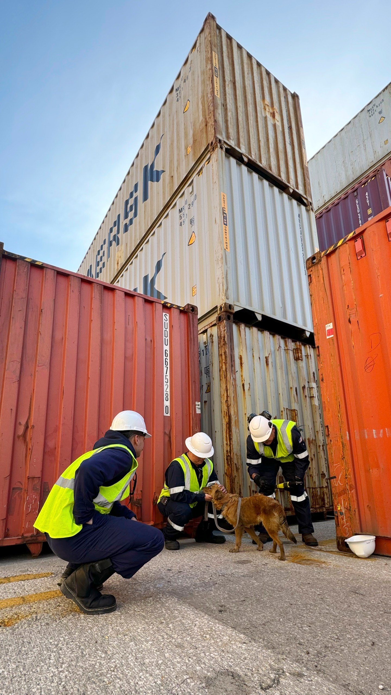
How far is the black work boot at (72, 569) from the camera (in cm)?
288.3
